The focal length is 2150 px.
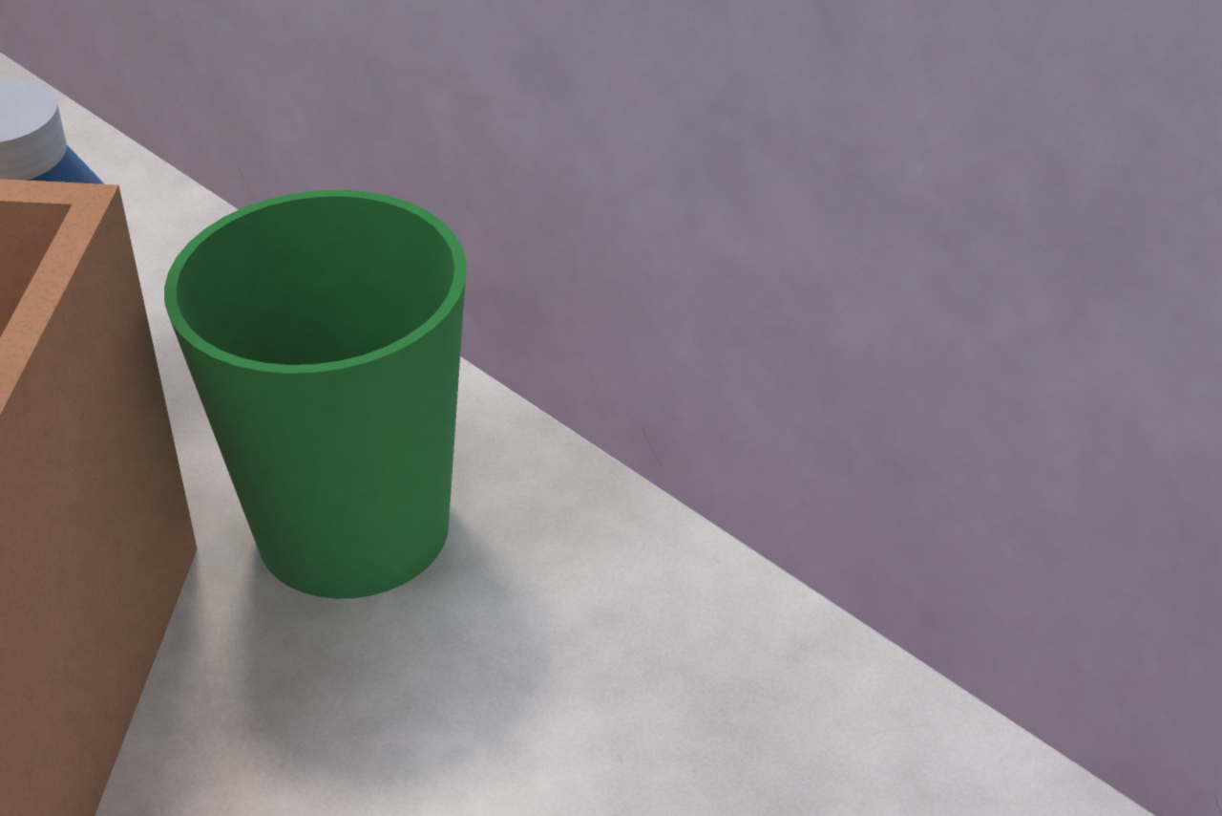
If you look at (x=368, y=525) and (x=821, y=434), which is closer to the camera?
(x=368, y=525)

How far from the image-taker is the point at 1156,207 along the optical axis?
72.0 centimetres

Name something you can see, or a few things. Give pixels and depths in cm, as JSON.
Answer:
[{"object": "cup", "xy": [336, 428], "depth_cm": 52.0}]

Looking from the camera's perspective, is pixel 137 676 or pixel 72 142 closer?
pixel 137 676

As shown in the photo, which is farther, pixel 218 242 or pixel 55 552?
pixel 218 242

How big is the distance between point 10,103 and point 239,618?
0.148 metres

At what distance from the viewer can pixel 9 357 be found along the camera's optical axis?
46.0 cm

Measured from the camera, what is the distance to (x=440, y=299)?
0.556m

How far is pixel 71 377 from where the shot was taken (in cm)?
48.5

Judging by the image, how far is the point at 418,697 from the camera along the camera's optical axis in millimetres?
543

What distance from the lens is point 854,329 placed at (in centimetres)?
86.8

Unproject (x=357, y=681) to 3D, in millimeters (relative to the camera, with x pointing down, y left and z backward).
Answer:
(70, 64, -548)

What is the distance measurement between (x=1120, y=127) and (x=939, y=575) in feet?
0.832

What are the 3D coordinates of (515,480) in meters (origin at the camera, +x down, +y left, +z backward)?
(0.020, 0.027, -0.603)

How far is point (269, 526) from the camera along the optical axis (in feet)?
1.823

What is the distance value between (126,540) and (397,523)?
6.9 centimetres

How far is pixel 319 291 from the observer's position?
57.4cm

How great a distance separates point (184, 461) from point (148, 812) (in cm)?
12.7
